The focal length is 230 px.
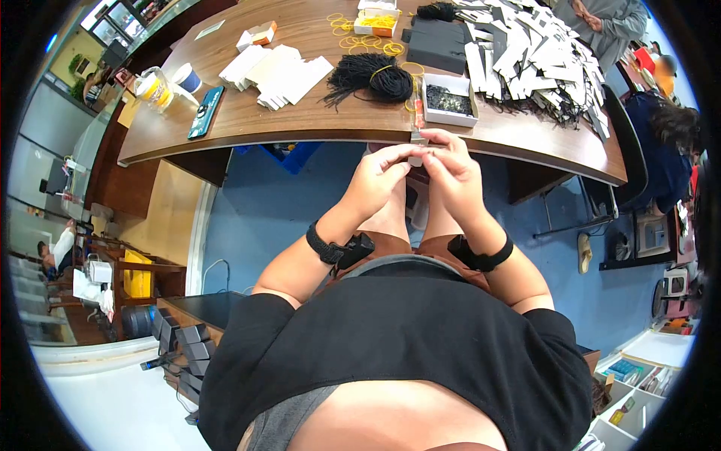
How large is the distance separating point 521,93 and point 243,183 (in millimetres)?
1325

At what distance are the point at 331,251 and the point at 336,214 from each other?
5.9cm

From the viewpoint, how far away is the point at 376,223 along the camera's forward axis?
500 millimetres

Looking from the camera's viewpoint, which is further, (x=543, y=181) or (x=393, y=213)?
(x=543, y=181)

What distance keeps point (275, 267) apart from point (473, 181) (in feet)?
1.011

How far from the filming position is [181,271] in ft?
3.675

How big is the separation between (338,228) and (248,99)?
1.301 feet

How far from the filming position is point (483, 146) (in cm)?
38.0

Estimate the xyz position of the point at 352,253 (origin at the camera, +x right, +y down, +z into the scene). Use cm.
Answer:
(-1.2, 5.5, 36.2)

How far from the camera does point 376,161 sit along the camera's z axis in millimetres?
291

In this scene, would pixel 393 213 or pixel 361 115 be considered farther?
pixel 393 213

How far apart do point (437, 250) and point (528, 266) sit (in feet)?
0.724

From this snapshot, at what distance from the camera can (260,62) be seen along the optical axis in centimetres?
43.1

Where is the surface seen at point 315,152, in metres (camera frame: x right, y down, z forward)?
(-0.231, -0.341, 1.148)

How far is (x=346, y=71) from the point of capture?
1.287ft

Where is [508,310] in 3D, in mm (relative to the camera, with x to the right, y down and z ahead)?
(170, 106, 210)

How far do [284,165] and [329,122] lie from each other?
0.830 m

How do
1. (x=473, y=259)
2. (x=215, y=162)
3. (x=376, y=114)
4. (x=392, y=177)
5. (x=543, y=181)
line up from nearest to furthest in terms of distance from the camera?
(x=392, y=177) < (x=473, y=259) < (x=376, y=114) < (x=543, y=181) < (x=215, y=162)

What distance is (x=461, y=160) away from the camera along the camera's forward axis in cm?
26.5

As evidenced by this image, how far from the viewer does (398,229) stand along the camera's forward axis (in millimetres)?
537

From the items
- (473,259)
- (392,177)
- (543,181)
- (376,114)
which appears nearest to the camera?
(392,177)

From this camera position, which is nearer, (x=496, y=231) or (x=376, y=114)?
(x=496, y=231)

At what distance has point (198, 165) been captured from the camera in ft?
3.597
